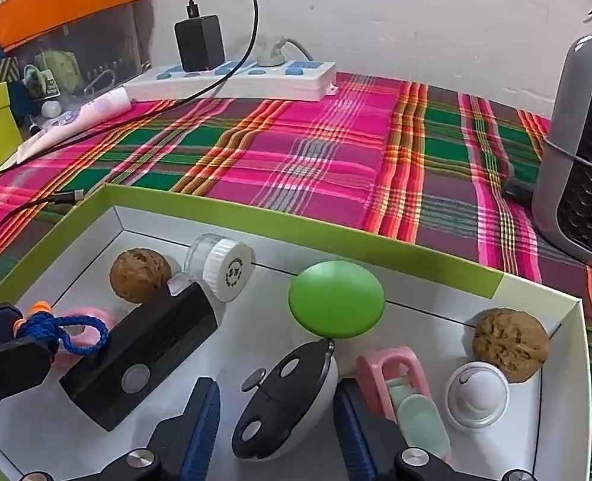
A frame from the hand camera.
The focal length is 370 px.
**Question:** How do the black box at column 143, row 354 and the white-capped jar at column 220, row 268 compare, which is closer to the camera?
A: the black box B: the white-capped jar
**Answer:** A

**Question:** How do the white round case at column 478, row 395 and pixel column 67, row 73 compare, which is closer to the camera?
A: the white round case at column 478, row 395 B: pixel column 67, row 73
**Answer:** A

**Question:** How do pixel column 384, row 376 and pixel column 185, row 159 compare, which is closer to the camera?
A: pixel column 384, row 376 B: pixel column 185, row 159
**Answer:** A

**Question:** How do pixel column 436, row 182 and pixel column 269, row 425 compare, which is closer to the camera?
A: pixel column 436, row 182 B: pixel column 269, row 425
**Answer:** B

**Question:** Check: pixel column 308, row 335 nearer than 200 millimetres to camera?
A: No B: Yes
**Answer:** B

**Question:** Checking: how far is pixel column 512, row 435 from my camera right now?
A: 61 millimetres B: 183 millimetres C: 106 millimetres
**Answer:** C

